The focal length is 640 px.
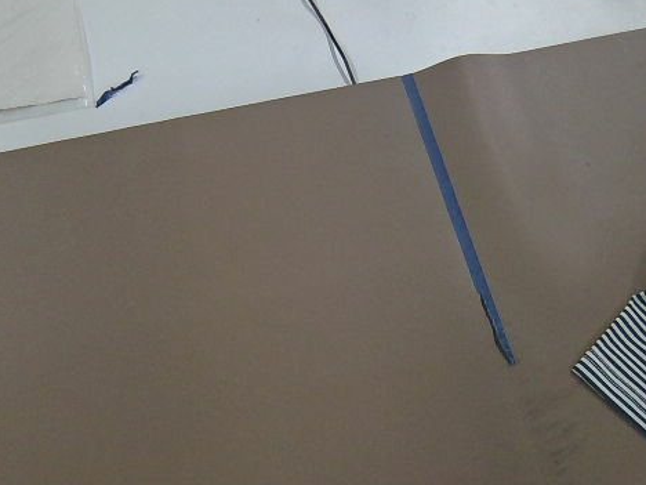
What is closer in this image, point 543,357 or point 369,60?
point 543,357

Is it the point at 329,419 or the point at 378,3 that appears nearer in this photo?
the point at 329,419

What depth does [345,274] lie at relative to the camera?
480mm

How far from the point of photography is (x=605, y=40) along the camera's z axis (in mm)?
570

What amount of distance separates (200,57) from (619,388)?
0.495 meters

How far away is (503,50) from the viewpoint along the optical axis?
694mm

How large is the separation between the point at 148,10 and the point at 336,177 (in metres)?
0.324

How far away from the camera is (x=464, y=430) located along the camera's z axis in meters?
0.441

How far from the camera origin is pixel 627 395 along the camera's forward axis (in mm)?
454

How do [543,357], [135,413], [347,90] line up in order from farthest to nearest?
[347,90] > [543,357] > [135,413]

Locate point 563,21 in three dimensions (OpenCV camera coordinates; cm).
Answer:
(26.2, -24.0, 71.2)

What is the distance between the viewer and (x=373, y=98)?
1.764ft

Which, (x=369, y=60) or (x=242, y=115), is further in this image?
(x=369, y=60)

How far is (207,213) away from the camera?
1.620 ft

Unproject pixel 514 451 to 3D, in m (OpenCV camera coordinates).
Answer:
(0.133, 0.145, 0.438)

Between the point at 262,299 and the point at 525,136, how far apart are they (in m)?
0.254

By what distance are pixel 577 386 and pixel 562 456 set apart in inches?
2.05

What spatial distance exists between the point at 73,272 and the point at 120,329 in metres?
0.057

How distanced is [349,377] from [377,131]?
20.2cm

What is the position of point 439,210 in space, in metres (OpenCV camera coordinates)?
(0.091, -0.025, 0.503)

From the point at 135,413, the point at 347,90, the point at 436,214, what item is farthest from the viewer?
the point at 347,90

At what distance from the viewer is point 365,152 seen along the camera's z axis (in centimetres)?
51.9

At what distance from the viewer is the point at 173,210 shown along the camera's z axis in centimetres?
49.3
